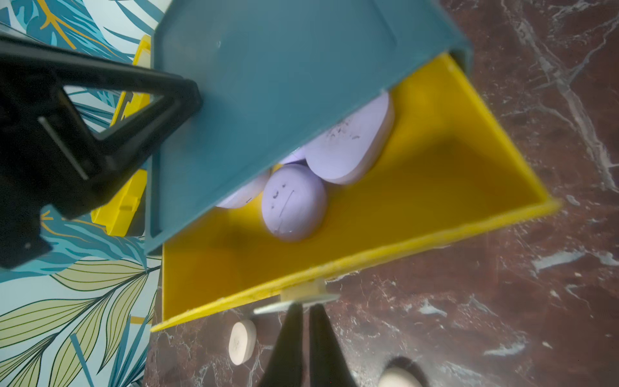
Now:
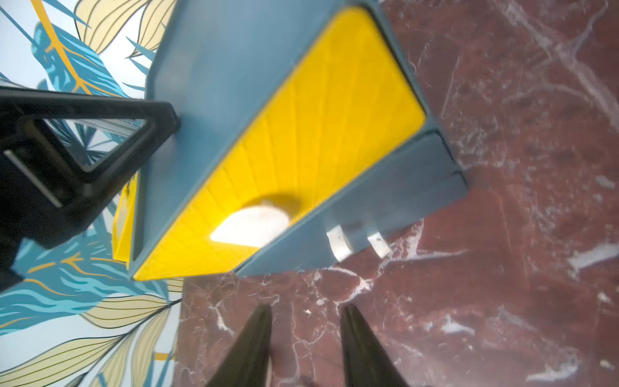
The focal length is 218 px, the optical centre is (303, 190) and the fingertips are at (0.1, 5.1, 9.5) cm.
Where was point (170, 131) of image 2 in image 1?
[192, 110]
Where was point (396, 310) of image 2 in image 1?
[380, 292]
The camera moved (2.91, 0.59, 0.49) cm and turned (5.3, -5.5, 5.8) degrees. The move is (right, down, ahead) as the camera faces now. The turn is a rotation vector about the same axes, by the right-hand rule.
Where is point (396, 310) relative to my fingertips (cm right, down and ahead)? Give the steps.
Same point in image 1: (380, 292)
Lens distortion: small
Corrected for the turn = (380, 292) rotated by (-5.3, 5.5, -5.8) degrees = (421, 313)
Parallax in x = 421 - 396 = 25 px
Pixels from centre = 421 - 303 = 118 px
Depth = (focal length · move right - pixels from centre · move ahead) / parallax = (218 · 2.91 - 118 · 0.49) / 25 = (634.38 - 57.82) / 25 = 576.56 / 25 = 23.1 cm
Right of the camera ≈ 9.8 cm
Down from the camera ≈ 12.0 cm
Offset = (right, down, depth) - fingertips = (9.8, 12.0, 23.1) - (0.1, 5.1, 9.5) = (9.7, 6.9, 13.6) cm
Between the fingers? no
